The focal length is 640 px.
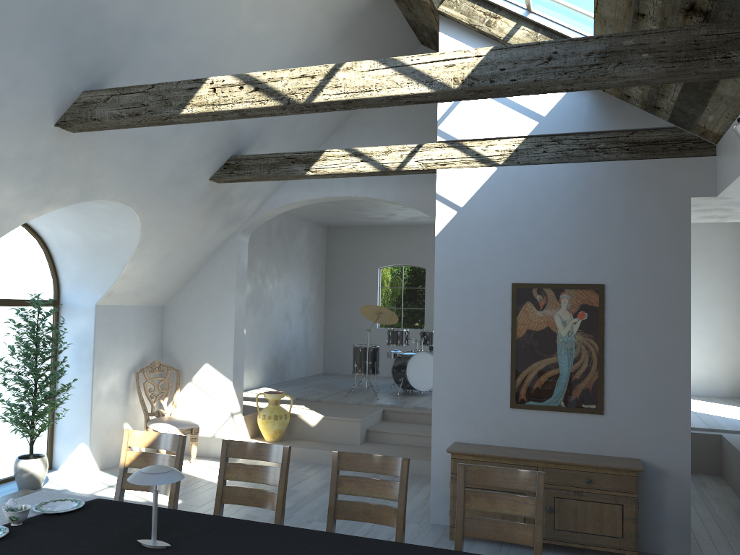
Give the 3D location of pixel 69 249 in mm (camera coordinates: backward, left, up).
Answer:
(-6861, 3222, 298)

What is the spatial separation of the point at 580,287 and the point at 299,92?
2.78m

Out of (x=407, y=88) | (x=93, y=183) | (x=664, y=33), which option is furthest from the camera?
(x=93, y=183)

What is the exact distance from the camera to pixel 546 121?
17.7ft

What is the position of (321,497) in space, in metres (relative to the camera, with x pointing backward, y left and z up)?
(-6.21, 0.47, -2.13)

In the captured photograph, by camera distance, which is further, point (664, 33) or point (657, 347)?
point (657, 347)

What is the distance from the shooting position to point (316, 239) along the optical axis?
41.0 feet

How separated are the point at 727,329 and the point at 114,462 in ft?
31.1

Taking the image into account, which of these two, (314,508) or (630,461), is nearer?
(630,461)

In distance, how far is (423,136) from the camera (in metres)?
7.06

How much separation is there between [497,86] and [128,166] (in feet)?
11.1

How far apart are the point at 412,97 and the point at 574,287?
7.68 ft

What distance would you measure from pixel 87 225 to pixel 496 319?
4.17 meters

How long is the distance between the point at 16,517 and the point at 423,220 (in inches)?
364

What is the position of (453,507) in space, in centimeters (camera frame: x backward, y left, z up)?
(-515, -67, -185)

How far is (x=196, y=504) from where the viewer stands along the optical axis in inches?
232

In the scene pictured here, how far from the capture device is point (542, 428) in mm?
5281

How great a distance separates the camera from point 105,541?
117 inches

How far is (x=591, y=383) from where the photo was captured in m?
5.17

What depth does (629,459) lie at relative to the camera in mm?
4984

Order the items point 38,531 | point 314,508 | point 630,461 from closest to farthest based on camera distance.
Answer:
point 38,531 < point 630,461 < point 314,508

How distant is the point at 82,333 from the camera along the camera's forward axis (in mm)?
6975

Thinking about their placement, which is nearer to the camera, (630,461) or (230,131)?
(630,461)
